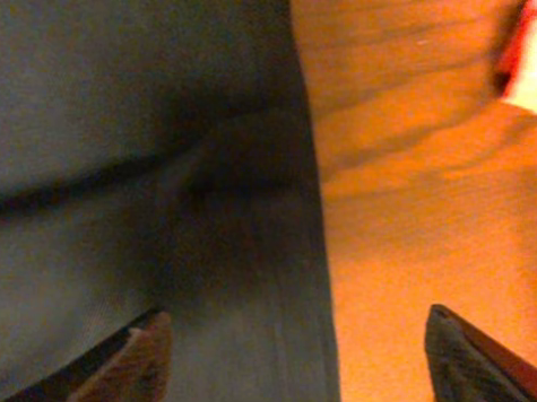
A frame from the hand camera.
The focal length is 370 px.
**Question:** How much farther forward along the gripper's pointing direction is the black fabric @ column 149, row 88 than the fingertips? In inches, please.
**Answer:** 2.6

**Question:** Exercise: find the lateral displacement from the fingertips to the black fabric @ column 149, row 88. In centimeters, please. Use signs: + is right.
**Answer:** -5.4

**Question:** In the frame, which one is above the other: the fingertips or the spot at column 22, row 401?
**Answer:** the fingertips

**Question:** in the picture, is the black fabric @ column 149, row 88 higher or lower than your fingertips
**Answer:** higher

